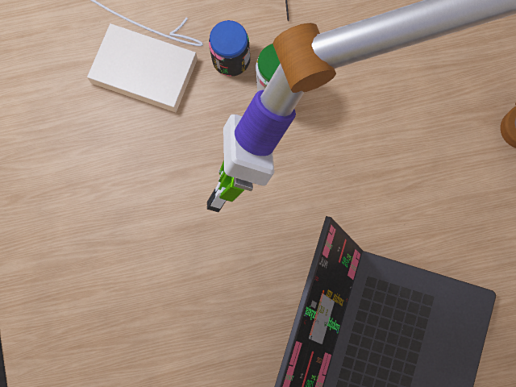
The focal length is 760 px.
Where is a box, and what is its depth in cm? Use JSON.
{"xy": [143, 68], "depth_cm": 128.6}
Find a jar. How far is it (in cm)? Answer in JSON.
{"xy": [230, 47], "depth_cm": 122.3}
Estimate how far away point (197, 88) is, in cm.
131.0
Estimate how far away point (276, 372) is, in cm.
121.0
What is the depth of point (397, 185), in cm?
126.8
